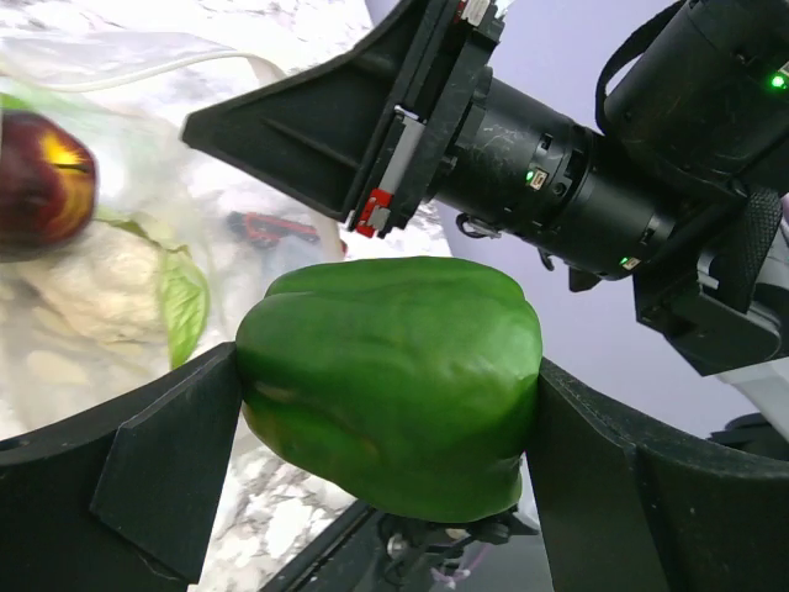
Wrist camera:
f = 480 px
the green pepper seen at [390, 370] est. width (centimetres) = 8.1
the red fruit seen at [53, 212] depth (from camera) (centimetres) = 24.8
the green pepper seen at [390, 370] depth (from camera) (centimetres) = 11.6
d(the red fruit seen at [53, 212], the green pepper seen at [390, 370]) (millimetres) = 229
